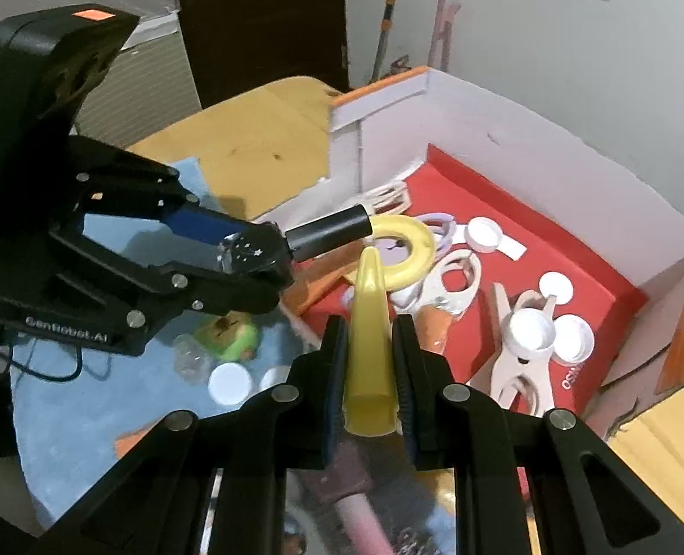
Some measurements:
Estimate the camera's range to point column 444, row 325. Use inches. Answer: That's 8.1 inches.
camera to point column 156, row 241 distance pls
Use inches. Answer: It's 12.2 inches away.
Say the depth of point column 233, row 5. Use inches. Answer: About 41.0 inches from the camera.
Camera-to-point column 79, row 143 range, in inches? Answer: 5.5 inches.
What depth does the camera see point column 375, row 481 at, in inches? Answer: It's roughly 7.3 inches from the lens.
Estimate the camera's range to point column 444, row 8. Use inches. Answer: 37.7 inches, roughly.
